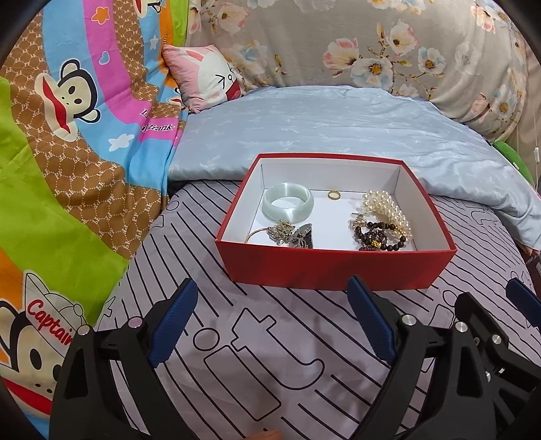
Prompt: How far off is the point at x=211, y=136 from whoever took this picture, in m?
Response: 0.462 m

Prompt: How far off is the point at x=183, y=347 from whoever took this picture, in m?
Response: 0.160 m

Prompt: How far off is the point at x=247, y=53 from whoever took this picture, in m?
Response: 0.778 m

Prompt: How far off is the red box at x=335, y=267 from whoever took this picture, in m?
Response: 0.170 m

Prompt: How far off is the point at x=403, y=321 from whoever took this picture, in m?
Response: 0.061 m

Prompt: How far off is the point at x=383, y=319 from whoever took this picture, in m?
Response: 0.067 m

